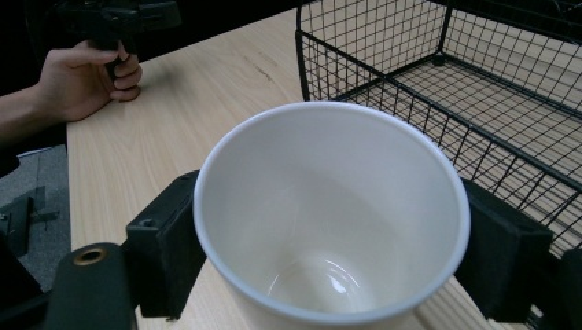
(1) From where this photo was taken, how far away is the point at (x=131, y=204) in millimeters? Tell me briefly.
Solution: That's 286 mm.
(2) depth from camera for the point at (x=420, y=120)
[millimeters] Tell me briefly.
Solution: The camera is 310 mm from the point at (x=420, y=120).
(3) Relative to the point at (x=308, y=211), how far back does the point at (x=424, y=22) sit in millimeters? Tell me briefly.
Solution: 341 mm.
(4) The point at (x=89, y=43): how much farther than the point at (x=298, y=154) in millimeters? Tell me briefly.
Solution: The gap is 253 mm.
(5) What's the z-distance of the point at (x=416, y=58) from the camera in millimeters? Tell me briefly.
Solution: Around 395 mm.
